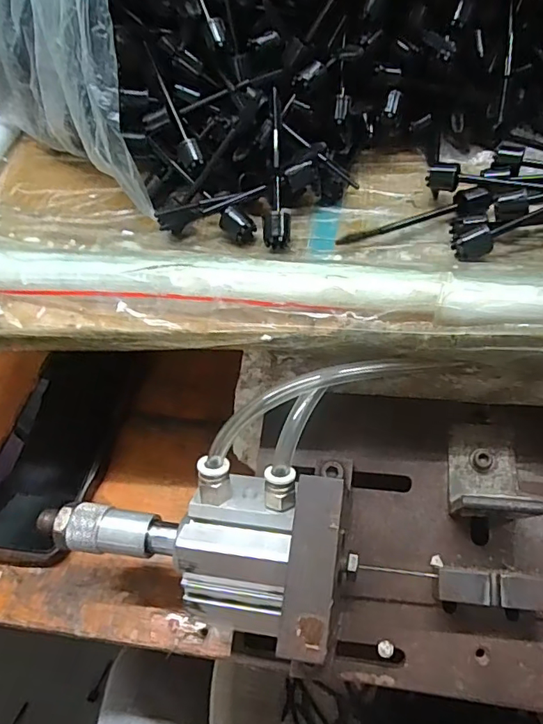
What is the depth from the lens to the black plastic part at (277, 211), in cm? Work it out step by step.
Edge pixels: (277, 88), (277, 251)
Real span parallel to the image plane ≈ 8.7 cm
Span in pixels = 251 - 88 = 163 px
Focal length ≈ 510 px
Depth = focal length × real span / span in pixels = 510 × 8.7 / 163 = 27.2 cm
